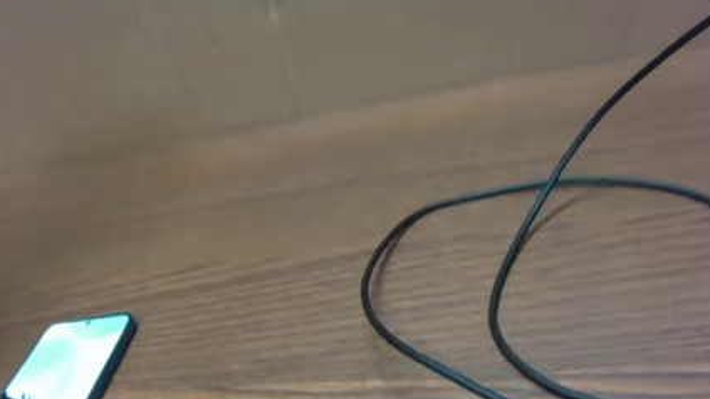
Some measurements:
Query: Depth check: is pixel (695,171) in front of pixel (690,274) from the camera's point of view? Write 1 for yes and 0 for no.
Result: 0
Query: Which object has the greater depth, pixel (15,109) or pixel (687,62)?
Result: pixel (15,109)
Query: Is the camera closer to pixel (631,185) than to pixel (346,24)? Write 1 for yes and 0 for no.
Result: 1
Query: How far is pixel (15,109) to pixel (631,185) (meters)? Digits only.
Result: 0.684
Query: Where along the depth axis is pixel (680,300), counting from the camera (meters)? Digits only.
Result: 0.288
